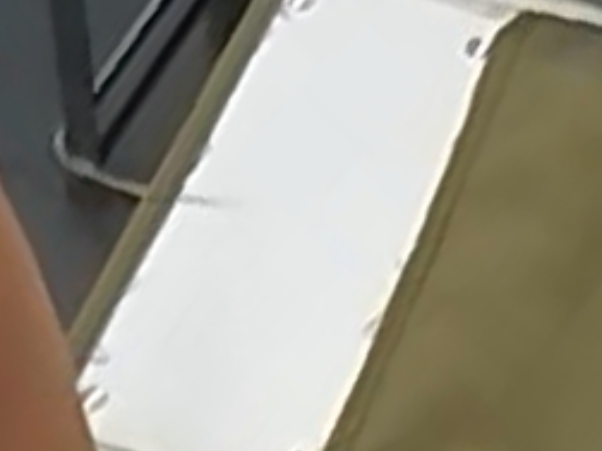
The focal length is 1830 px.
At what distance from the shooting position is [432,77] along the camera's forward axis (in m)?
0.734

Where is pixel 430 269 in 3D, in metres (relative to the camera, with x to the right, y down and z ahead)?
(0.047, 0.016, 0.662)

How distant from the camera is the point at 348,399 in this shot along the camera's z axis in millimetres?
633

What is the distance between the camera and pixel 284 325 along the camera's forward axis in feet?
2.183

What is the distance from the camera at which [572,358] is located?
62.9cm

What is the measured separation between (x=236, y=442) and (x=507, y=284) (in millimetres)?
113

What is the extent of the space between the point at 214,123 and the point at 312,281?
0.074 metres

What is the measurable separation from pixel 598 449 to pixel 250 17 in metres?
0.259

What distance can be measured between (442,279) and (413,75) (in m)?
0.112

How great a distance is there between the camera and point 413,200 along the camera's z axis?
0.694m

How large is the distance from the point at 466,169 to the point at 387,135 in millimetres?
38

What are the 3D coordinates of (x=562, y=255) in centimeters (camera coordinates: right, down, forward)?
(9.5, 1.1, 66.4)

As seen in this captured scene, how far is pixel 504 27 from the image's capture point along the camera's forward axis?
29.15 inches

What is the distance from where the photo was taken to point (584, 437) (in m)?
0.607

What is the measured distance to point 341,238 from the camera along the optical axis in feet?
2.252

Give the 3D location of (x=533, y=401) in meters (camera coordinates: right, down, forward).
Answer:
(0.079, 0.060, 0.616)

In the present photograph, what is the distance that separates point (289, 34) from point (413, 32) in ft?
0.170

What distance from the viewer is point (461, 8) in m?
0.749
